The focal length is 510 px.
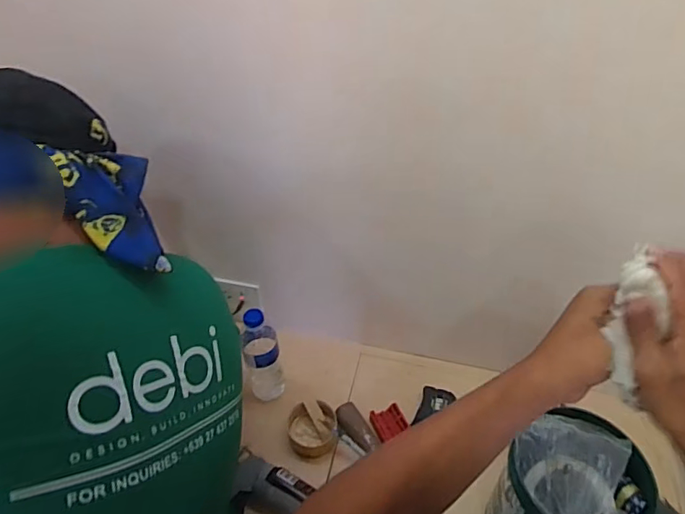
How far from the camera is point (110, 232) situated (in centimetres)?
53.7

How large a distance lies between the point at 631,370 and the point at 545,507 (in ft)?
1.02

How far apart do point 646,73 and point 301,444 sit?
28.38 inches

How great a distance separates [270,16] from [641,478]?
75.9cm

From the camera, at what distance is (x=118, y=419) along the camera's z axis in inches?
18.42

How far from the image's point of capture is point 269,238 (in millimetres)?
930

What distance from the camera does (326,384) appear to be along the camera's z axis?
0.94 metres

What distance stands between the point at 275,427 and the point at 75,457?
1.599 ft

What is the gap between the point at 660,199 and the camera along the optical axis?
64.0 centimetres

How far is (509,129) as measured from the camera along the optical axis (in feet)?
2.17

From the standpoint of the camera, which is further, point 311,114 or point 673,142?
point 311,114

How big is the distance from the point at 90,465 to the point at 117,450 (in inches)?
0.94

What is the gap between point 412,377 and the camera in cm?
94.1

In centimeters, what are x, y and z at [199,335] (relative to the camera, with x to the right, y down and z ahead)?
(-16.0, 8.8, 57.6)

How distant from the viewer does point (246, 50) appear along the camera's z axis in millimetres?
718

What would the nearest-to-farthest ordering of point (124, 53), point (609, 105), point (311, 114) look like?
point (609, 105) < point (124, 53) < point (311, 114)

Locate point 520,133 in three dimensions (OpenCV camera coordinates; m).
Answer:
(0.234, -0.162, 0.657)

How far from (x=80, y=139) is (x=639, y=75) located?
0.64 meters

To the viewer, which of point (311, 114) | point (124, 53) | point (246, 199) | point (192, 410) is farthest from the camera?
point (246, 199)

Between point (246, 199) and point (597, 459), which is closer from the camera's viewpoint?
point (597, 459)

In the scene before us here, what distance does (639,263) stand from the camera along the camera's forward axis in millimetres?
406

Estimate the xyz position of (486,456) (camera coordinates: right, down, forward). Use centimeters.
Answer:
(12.4, 17.1, 43.2)

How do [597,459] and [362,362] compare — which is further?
[362,362]
